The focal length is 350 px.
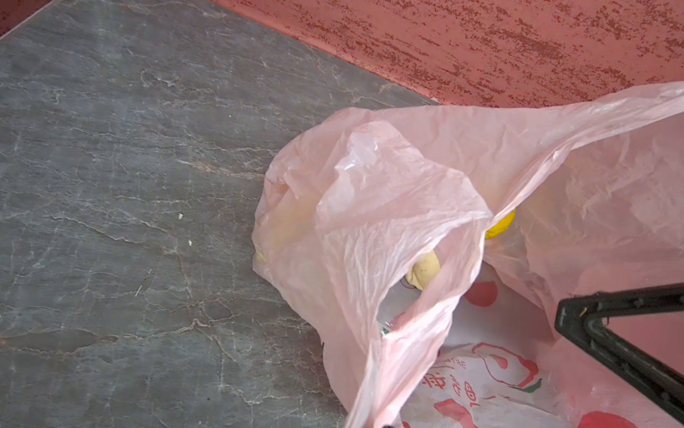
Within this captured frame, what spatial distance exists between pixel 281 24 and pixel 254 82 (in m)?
0.168

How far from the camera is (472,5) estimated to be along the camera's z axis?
542 millimetres

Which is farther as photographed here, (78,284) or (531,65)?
(531,65)

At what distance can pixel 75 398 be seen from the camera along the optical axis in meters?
0.227

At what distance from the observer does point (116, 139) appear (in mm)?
361

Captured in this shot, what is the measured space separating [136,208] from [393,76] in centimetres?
47.5

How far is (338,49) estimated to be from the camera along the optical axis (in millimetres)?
619

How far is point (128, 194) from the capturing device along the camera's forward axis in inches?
12.96

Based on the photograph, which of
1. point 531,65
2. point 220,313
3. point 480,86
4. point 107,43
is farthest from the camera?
point 480,86

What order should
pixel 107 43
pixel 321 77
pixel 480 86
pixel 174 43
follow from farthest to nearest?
pixel 480 86
pixel 321 77
pixel 174 43
pixel 107 43

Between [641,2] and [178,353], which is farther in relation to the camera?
[641,2]

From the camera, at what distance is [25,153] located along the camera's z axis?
320 millimetres

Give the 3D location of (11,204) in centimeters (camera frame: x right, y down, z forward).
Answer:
(-27.3, -0.6, 29.0)

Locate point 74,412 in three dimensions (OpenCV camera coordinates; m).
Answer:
(-0.179, 0.124, 0.223)

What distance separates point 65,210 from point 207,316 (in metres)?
0.151

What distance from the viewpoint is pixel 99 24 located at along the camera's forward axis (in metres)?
0.452

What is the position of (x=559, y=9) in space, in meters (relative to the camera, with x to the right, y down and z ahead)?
(0.314, -0.273, 0.528)

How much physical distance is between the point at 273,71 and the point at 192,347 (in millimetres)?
378

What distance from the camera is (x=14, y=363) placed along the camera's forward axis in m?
0.229

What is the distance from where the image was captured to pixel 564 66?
58.1cm

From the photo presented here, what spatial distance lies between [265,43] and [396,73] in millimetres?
227

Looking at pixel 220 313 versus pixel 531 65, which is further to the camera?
pixel 531 65

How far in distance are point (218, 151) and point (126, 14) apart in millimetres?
242
